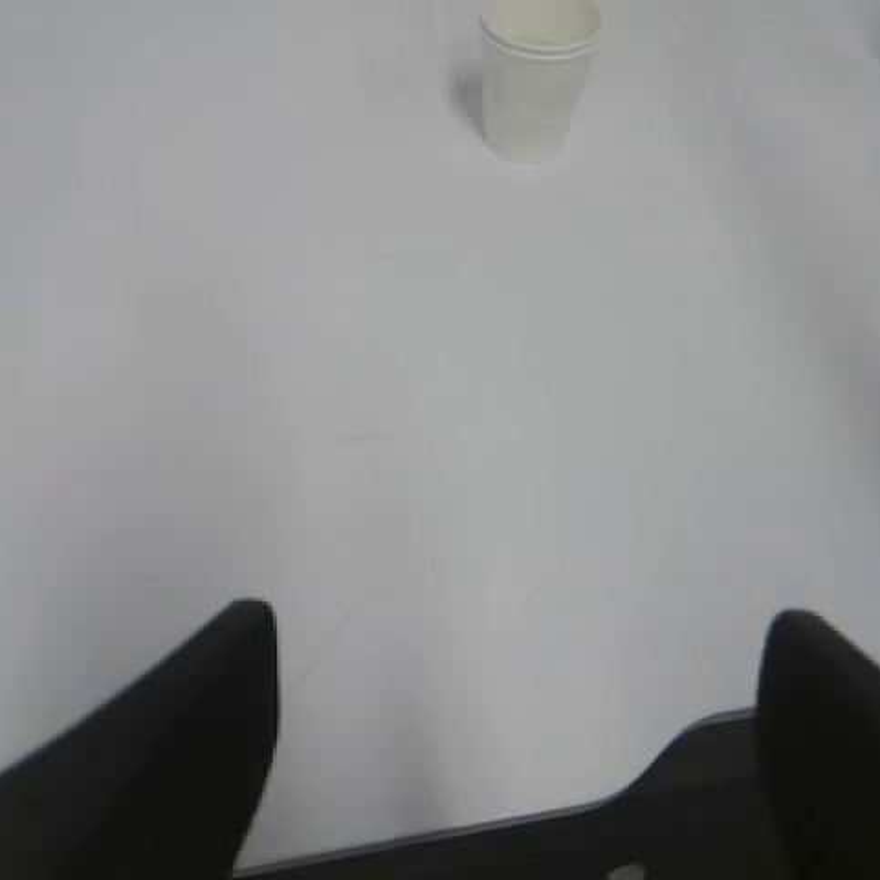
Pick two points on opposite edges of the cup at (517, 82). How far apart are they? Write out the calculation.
Real size ~ 5.7 cm
Opposite edges: (479, 82), (583, 82)
Size in pixels = 583 - 479 = 104 px
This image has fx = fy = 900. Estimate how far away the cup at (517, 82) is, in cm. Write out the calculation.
Depth = focal length * real size / size in pixels = 900 * 5.7 / 104 = 49.3 cm
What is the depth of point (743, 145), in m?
0.54
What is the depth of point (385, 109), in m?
0.52
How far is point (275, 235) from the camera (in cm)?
45.2
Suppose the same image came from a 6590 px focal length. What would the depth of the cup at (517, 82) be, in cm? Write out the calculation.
Depth = focal length * real size / size in pixels = 6590 * 5.7 / 104 = 361.2 cm
